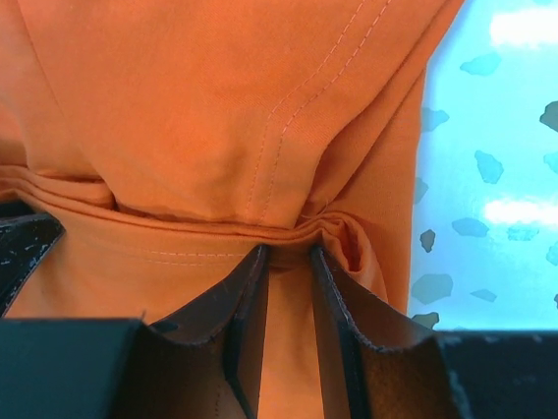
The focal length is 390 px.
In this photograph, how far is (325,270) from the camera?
11.4 cm

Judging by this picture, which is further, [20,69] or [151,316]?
[151,316]

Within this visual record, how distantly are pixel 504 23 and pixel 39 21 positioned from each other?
0.514 ft

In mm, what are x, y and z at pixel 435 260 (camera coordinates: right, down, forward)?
(57, 18, 138)

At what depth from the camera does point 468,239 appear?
13.1 centimetres

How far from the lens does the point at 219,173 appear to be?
5.44 inches

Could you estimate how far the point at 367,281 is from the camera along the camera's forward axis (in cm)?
13.3

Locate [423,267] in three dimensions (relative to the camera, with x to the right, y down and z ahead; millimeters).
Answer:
(53, 21, 140)

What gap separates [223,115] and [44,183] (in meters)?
0.096

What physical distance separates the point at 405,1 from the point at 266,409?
0.167 metres

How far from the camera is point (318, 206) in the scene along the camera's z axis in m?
0.136

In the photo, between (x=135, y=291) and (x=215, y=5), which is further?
(x=135, y=291)

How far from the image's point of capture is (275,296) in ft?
0.508

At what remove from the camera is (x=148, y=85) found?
14.1cm

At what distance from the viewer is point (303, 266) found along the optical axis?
5.88 inches

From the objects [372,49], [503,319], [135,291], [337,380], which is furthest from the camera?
[135,291]

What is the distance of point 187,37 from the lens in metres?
0.132

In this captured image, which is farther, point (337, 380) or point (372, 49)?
point (372, 49)

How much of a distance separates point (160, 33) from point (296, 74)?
50 mm

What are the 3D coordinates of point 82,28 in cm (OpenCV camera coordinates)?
(-7.0, -6.5, 13.9)

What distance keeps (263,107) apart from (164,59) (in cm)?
4.1

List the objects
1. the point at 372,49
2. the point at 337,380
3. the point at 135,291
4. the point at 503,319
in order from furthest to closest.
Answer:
1. the point at 135,291
2. the point at 503,319
3. the point at 372,49
4. the point at 337,380

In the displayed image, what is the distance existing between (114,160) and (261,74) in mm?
68
